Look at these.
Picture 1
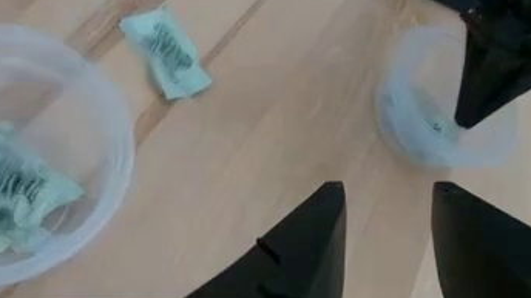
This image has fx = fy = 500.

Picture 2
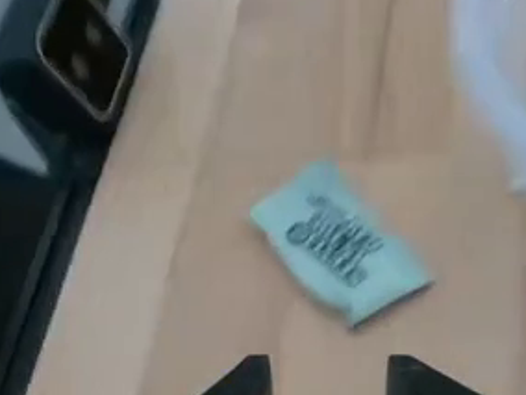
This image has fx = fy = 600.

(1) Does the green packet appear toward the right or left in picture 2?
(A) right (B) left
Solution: (A)
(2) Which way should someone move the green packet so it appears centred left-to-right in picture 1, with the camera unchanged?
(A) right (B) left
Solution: (A)
